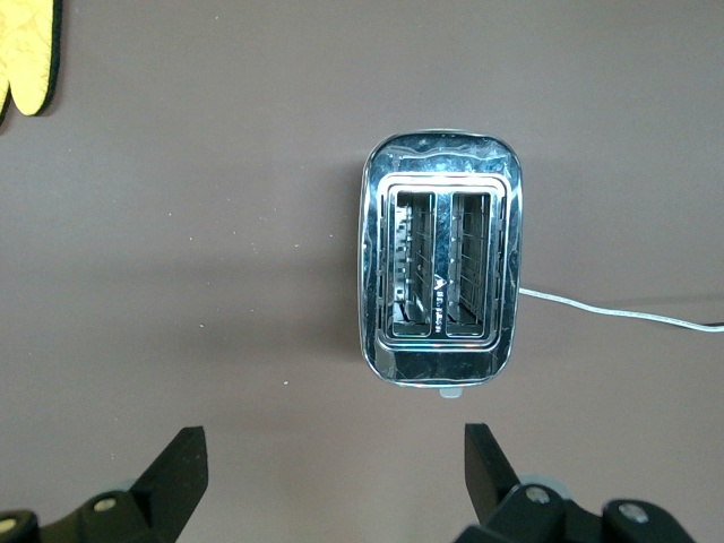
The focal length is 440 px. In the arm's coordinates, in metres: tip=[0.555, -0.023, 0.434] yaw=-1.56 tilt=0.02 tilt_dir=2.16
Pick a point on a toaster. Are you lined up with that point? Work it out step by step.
Toaster: pixel (442, 272)
Spot straight below the gripper: (356, 300)
Offset right in the image: about 0.082 m
Offset up in the image: about 0.026 m
Image right, in the arm's axes = (cos(yaw), sin(yaw)) = (cos(-1.56), sin(-1.56)) = (0.011, -1.000)
Image up, in the arm's axes = (-sin(yaw), cos(yaw)) = (1.000, 0.011)
Move = offset right * image right + offset up * image up = 0.082 * (0.011, -1.000) + 0.026 * (1.000, 0.011) = (0.027, -0.082) m
Goal = tip + move = (0.555, -0.023) + (0.027, -0.082) = (0.582, -0.105) m
Distance to move = sqrt(0.027^2 + (-0.082)^2) = 0.086 m
Lined up (within 0.02 m)? 0.086 >= 0.02, so no
